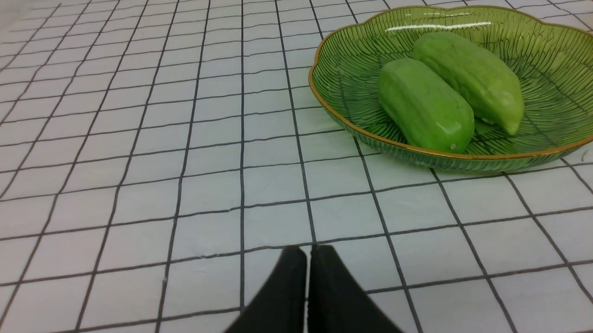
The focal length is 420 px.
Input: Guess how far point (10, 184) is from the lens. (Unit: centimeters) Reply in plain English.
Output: From the lens, point (10, 184) is about 34.2cm away.
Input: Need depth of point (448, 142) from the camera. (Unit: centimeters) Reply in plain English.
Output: The distance from the camera to point (448, 142) is 28.7cm.
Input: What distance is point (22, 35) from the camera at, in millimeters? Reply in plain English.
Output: Point (22, 35) appears at a camera distance of 584mm.
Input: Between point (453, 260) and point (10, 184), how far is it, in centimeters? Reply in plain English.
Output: The Euclidean distance from point (10, 184) to point (453, 260) measures 34.0cm.
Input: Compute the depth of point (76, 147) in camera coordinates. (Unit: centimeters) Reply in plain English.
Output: Point (76, 147) lies at roughly 37.2cm from the camera.
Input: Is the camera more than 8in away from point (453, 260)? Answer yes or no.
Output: yes
